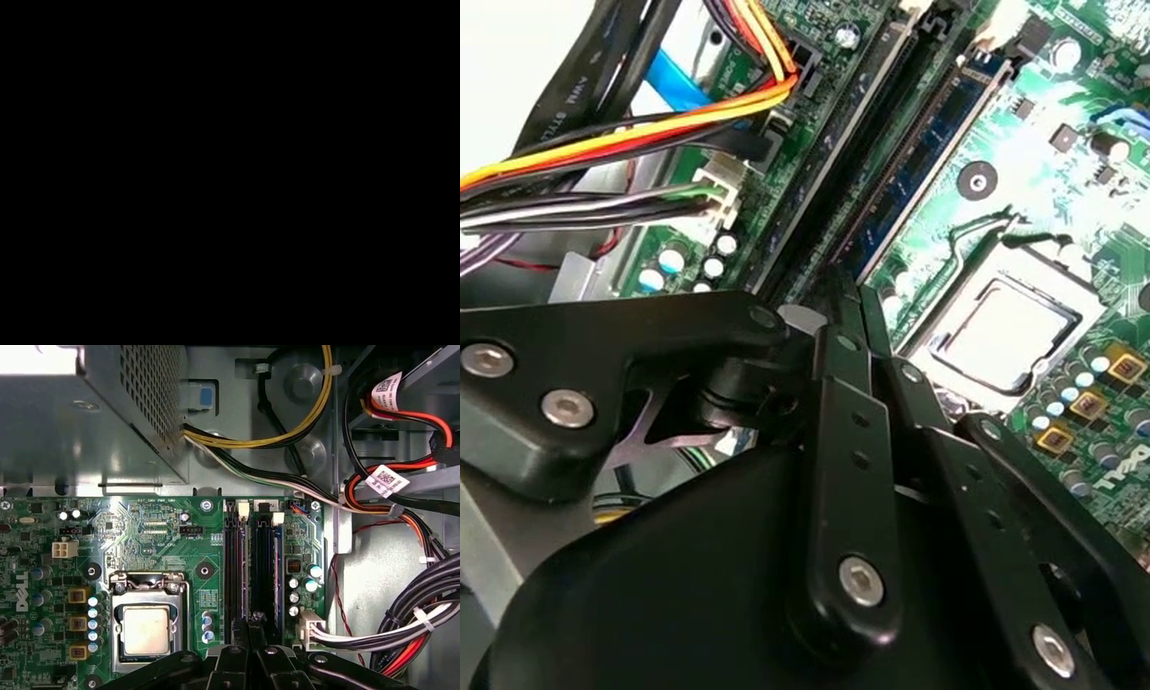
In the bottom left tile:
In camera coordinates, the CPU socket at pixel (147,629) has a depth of 18.4 cm.
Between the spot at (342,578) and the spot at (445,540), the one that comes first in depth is the spot at (445,540).
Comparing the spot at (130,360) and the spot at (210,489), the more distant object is the spot at (210,489).
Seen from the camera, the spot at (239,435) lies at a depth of 20.2 cm.
